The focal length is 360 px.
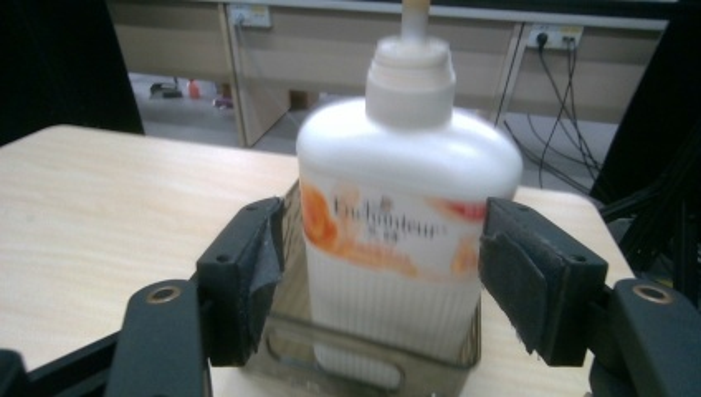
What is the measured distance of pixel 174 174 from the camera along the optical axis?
466 millimetres

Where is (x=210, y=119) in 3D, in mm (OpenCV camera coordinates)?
(-845, -476, 2175)

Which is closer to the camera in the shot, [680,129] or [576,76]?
[680,129]

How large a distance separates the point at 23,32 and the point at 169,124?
96.3cm

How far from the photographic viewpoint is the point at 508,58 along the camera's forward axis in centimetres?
142.2

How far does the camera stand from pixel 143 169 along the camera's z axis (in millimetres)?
473

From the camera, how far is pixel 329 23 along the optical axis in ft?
4.844

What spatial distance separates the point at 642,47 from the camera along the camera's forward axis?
4.193 ft

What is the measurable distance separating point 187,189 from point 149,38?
1616 millimetres

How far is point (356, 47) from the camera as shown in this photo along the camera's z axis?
1.518 m

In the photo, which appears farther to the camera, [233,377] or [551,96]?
[551,96]

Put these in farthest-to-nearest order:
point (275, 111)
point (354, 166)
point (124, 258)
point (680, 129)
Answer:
1. point (275, 111)
2. point (680, 129)
3. point (124, 258)
4. point (354, 166)

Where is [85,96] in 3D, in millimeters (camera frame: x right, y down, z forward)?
(-1003, -385, 1349)

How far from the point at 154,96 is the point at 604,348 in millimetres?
2850

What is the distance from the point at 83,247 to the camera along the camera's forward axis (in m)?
0.353

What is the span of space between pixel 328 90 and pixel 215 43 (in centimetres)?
54.6

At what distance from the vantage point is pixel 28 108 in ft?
4.172

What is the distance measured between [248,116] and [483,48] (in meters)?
1.137

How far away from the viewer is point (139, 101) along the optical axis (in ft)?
7.844

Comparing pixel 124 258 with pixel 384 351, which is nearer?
pixel 384 351

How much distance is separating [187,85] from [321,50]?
1426mm

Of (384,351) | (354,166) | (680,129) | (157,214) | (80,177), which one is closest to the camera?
(354,166)

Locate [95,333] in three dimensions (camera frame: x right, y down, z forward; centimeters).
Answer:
(-19.9, 10.5, 27.8)
